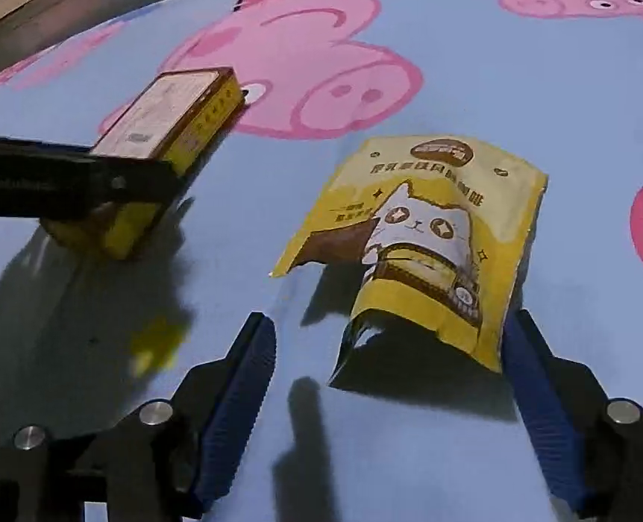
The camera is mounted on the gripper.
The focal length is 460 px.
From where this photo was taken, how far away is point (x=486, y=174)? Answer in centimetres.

Approx. 15 cm

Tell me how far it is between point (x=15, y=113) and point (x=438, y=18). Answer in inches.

Approx. 18 in

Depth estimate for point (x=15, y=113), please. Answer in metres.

Approx. 0.42 m

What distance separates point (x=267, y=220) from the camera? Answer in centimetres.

Approx. 19 cm

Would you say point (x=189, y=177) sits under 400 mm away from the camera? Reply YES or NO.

YES

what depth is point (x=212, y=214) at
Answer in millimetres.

Approx. 202 mm

